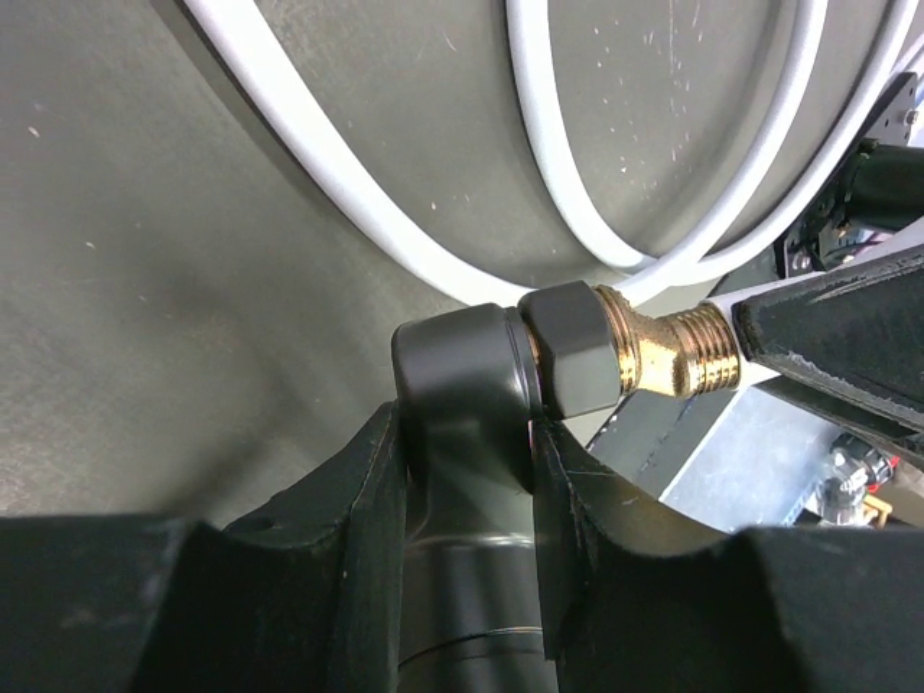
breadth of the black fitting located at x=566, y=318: 1.5 cm
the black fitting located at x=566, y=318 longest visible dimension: 2.7 cm
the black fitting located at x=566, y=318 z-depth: 11.7 cm
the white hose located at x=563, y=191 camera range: 23.5 cm
